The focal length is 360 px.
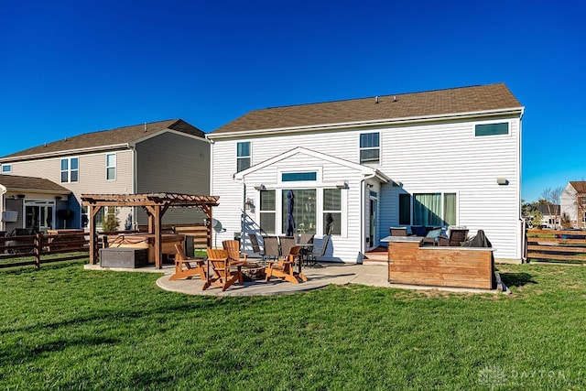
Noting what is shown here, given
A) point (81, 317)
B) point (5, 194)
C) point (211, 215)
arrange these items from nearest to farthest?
point (81, 317)
point (211, 215)
point (5, 194)

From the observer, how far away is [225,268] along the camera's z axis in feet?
25.0

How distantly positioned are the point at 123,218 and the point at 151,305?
14.0 meters

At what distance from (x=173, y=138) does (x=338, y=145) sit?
1075cm

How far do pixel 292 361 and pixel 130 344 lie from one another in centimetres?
204

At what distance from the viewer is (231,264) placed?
8.24 meters

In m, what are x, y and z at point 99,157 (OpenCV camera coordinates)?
(-10.75, -2.08, 20.08)

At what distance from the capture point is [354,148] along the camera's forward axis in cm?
1492

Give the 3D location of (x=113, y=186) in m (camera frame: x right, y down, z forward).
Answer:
(-9.64, -0.49, 19.38)

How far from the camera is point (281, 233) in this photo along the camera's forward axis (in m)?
12.7

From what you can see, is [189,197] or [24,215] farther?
[24,215]

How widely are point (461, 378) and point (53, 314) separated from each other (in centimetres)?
596

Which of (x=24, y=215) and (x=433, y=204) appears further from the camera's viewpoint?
(x=24, y=215)

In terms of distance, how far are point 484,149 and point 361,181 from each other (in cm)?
497

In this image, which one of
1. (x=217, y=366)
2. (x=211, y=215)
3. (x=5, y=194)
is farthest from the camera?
(x=5, y=194)

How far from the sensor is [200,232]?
17.5 metres

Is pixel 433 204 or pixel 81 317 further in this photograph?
pixel 433 204

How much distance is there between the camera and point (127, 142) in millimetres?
18859

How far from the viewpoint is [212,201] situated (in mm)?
13328

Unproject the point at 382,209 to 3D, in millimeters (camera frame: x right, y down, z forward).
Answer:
(3538, 544, 14336)

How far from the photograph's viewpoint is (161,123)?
22.5m

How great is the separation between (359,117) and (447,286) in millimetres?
9039

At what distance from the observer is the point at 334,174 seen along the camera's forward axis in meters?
12.1
